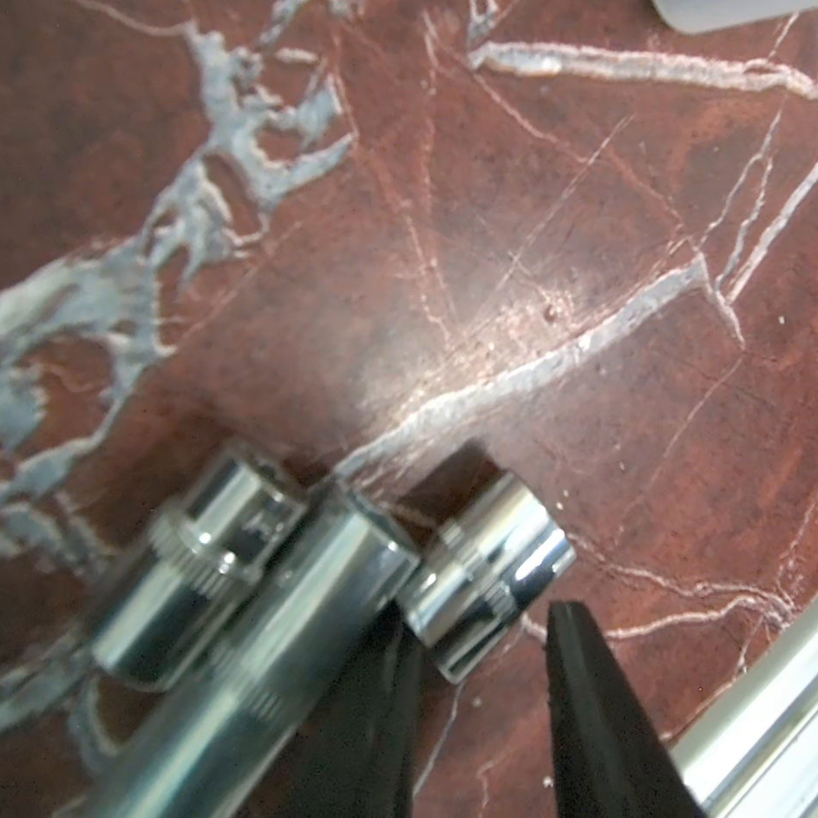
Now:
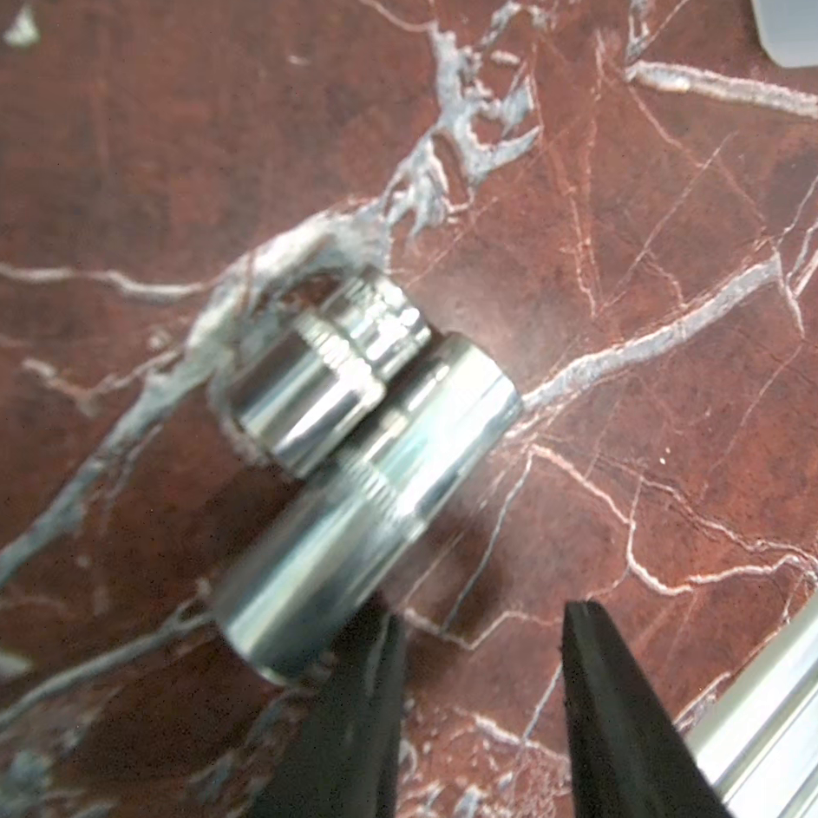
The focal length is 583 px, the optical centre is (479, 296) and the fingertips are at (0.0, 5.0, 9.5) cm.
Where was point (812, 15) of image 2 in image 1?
out of view
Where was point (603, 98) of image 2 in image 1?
[440, 92]
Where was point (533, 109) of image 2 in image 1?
[342, 114]
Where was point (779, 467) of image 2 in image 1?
[721, 499]
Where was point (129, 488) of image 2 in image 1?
out of view
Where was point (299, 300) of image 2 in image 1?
[38, 365]
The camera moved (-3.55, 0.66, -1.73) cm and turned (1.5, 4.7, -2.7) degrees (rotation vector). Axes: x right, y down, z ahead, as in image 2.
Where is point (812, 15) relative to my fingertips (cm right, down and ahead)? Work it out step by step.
Match in image 1: out of view, so can't triangulate
Depth ≈ 11.2 cm
Right of the camera ≈ 6.4 cm
Down from the camera ≈ -5.1 cm
Offset = (right, down, depth) - fingertips = (6.4, -5.1, 11.2) - (0.0, 5.0, 9.5) = (6.4, -10.1, 1.7) cm
Between the fingers? no
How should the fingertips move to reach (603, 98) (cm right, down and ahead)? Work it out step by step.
Match in image 1: (440, 92)
Lens distortion: small
Corrected for the turn = (440, 92) rotated by (-1.5, -4.7, 2.7) degrees = (401, 105)
Parallax in x = 401 - 603 = -202 px
Pixels from centre = 401 - 479 = -78 px
Depth = (focal length × move right - pixels from centre × move ahead) / parallax = (583 × (-3.55) - (-78) × (-1.73)) / (-202) = (-2069.65 - 134.94) / (-202) = -2204.59 / (-202) = 10.9 cm
Right of the camera ≈ 2.3 cm
Down from the camera ≈ -3.5 cm
Offset = (right, down, depth) - fingertips = (2.3, -3.5, 10.9) - (0.0, 5.0, 9.5) = (2.3, -8.5, 1.4) cm
Between the fingers? no
